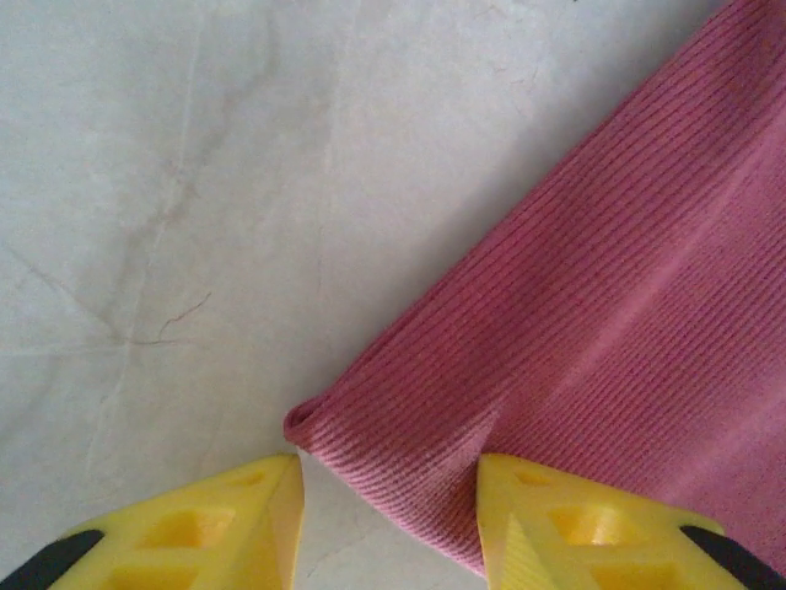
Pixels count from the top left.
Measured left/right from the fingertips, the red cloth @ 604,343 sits 4 centimeters right.
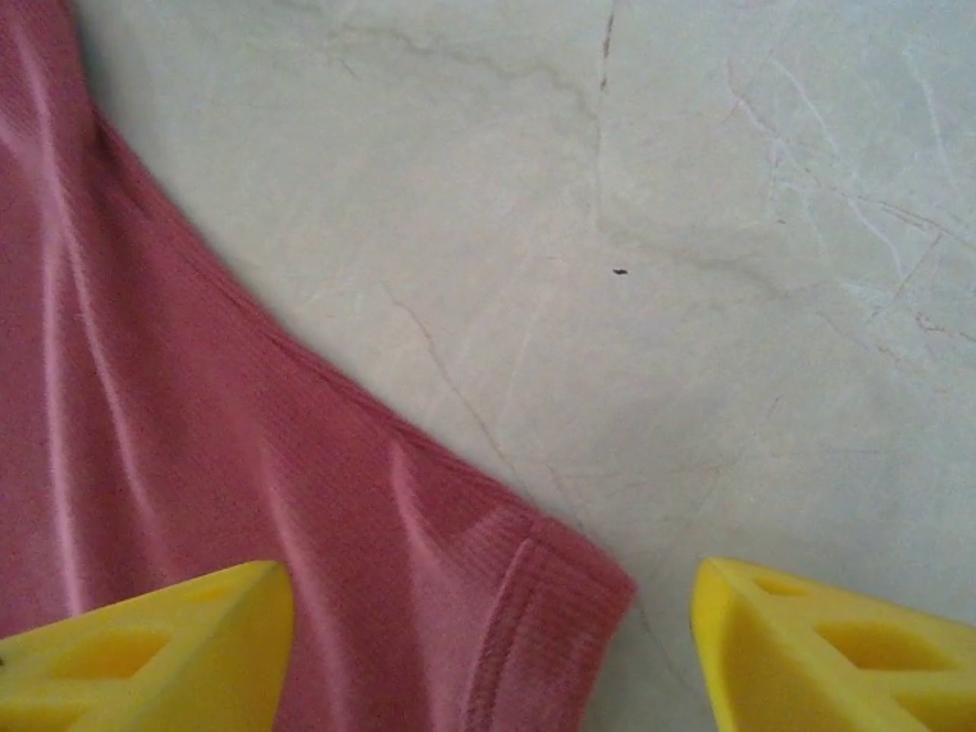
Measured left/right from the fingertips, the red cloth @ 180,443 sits 7 centimeters left.
